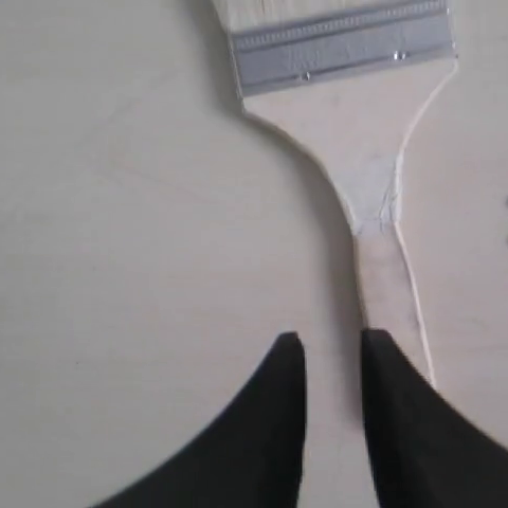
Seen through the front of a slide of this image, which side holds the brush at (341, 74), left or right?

right

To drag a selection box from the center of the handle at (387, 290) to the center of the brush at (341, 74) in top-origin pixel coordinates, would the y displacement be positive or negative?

negative

